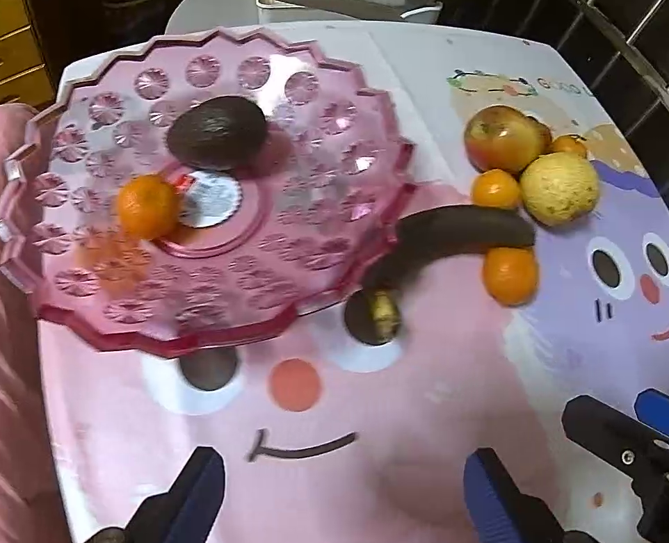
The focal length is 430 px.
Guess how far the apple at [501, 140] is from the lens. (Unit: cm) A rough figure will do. 32
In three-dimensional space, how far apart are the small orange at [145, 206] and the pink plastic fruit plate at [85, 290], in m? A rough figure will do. 0.07
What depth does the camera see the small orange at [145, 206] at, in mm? 258
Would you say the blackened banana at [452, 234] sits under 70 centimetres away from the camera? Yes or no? Yes.
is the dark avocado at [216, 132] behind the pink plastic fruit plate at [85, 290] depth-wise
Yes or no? Yes.
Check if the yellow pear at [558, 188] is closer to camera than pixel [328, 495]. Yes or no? No.
